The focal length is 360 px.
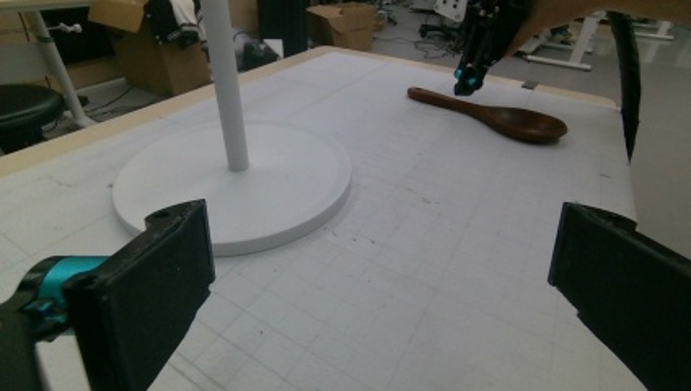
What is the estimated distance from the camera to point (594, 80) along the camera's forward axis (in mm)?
2823

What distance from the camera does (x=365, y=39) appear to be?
9.940 ft

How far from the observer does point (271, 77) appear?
59.1cm

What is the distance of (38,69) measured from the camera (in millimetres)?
1670

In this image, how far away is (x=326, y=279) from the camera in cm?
23.9

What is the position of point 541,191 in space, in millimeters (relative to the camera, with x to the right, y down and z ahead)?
(191, -4, 342)

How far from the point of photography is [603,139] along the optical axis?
0.45 m

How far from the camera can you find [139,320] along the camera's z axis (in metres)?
0.06

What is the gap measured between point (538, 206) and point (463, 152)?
0.358 ft

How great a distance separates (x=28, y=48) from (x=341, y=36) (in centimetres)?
197.2

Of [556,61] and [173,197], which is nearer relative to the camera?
[173,197]

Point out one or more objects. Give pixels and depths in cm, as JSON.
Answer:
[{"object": "spoon", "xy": [496, 114], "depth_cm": 46.2}]

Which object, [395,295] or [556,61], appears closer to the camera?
[395,295]

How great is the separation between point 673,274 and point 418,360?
0.15 metres

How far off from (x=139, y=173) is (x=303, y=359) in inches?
9.14

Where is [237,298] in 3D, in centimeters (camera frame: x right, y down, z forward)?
(-6.8, 6.5, 22.3)

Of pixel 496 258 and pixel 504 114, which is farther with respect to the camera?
pixel 504 114

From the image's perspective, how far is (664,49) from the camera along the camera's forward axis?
127.37 inches
